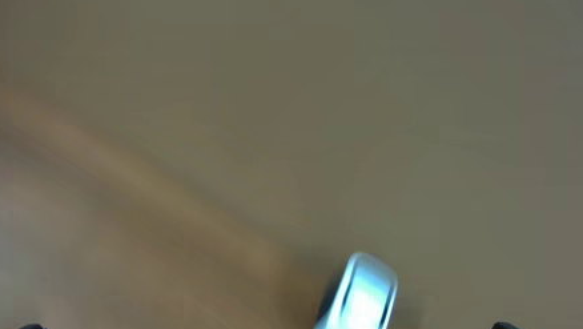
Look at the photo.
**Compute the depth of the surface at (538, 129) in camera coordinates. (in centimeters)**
51.7

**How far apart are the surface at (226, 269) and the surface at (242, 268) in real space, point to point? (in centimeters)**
2.9

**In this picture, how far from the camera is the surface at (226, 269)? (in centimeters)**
63.3

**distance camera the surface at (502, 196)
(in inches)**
22.4

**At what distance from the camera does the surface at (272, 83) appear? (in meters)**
0.574

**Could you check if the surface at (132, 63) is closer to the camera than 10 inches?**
no

